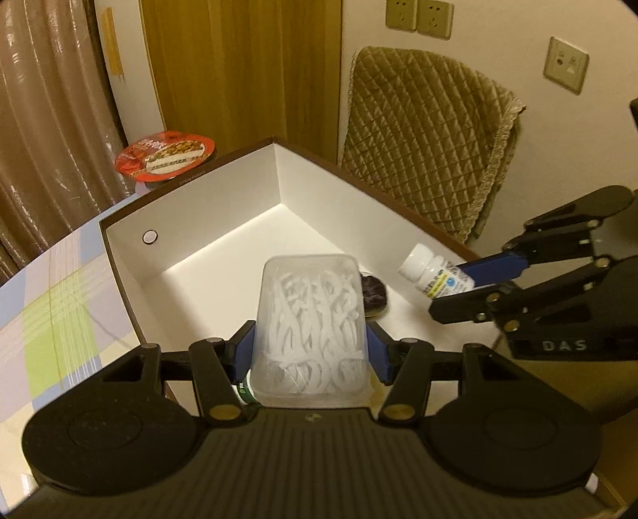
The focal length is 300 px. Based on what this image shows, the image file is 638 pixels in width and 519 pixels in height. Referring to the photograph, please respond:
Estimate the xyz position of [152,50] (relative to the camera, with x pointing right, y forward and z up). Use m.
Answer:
(-0.287, 0.380, 0.365)

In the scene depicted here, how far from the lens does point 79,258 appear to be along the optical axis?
0.38 m

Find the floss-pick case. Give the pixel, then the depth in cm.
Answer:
[311, 319], 14.5 cm

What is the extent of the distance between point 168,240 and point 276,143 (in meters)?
0.19

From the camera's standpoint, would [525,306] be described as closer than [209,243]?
Yes

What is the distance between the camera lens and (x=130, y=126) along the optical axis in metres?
0.85

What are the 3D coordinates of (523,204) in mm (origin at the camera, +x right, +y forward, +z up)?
(475, 542, 115)

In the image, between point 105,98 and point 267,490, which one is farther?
point 105,98

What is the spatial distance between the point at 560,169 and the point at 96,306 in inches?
33.17

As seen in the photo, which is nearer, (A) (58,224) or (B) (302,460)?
(B) (302,460)

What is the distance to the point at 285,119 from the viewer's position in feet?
2.30

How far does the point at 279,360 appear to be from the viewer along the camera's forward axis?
132 mm

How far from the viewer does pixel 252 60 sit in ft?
1.75

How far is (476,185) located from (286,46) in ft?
1.71

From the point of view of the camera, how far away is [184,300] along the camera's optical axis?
0.34 metres

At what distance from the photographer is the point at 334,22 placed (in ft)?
1.95

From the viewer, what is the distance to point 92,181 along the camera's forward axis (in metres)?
1.07

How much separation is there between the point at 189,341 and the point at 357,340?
232mm
